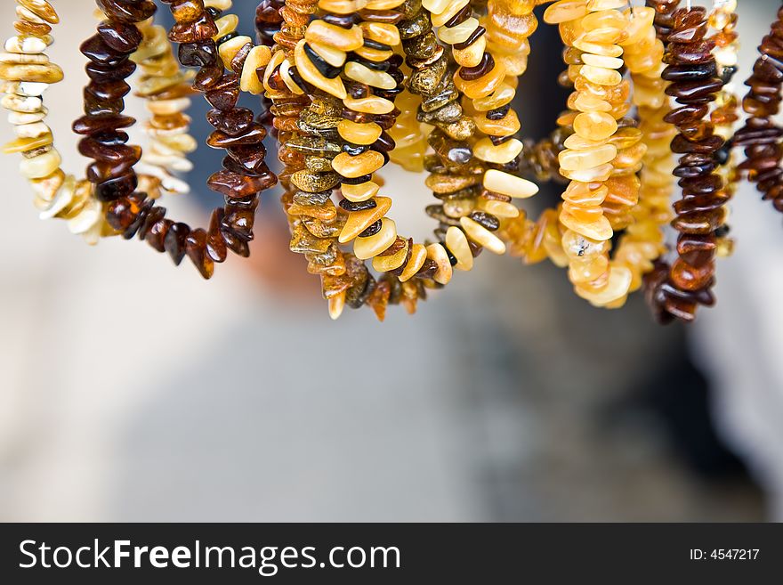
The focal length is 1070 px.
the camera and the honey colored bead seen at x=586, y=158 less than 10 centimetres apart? Nope
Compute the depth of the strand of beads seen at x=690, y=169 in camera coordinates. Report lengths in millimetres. 186 millimetres
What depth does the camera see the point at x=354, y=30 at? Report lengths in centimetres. 16.5 centimetres
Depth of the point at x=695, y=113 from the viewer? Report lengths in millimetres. 180 millimetres
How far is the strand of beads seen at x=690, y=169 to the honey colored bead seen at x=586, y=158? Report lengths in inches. 0.8 inches
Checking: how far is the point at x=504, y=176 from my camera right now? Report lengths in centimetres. 18.4 centimetres
